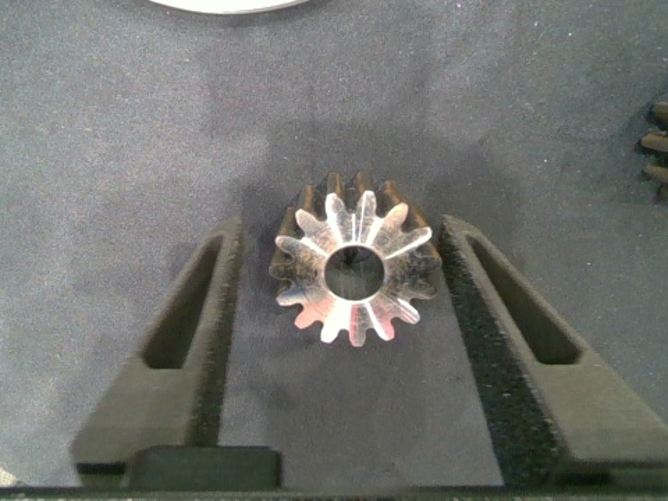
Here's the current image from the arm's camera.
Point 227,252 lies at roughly 4.0 in from the camera.
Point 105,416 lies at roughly 2.6 in from the camera.
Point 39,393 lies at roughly 6.2 in from the camera.
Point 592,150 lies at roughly 4.9 in from the camera.
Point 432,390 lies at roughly 6.1 in from the camera.
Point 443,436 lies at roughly 6.4 in from the camera.
